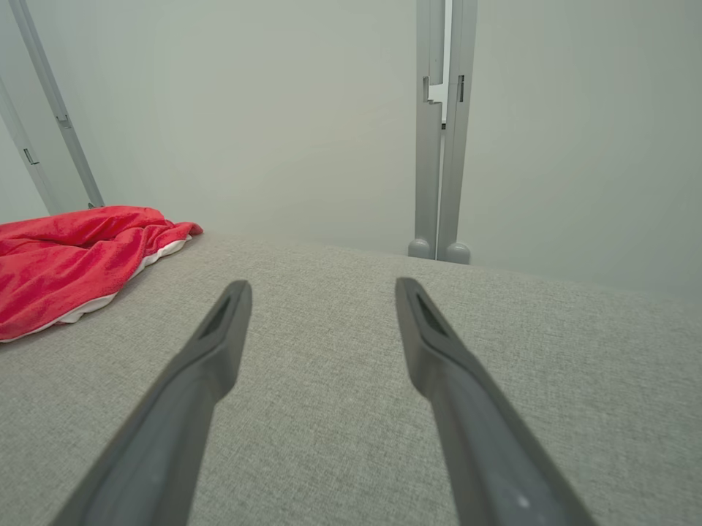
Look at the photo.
Along the camera's viewing axis, the spot at (682, 24) is 41.2 centimeters out.
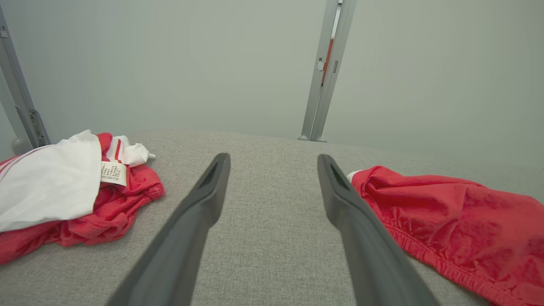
Along the camera's viewing axis, the spot at (286, 286) is 19.7 centimeters out.
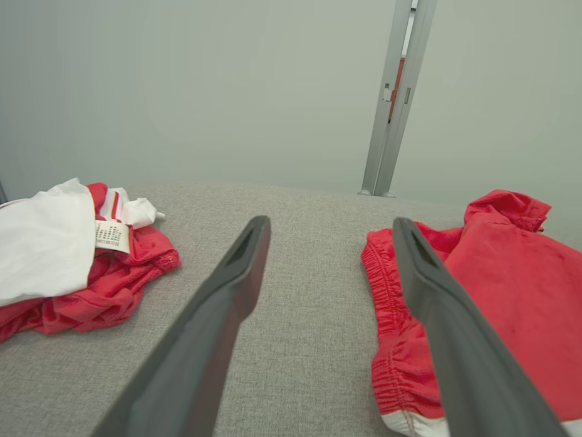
Along the camera's viewing axis, the spot at (565, 400) is 18.2 centimeters out.
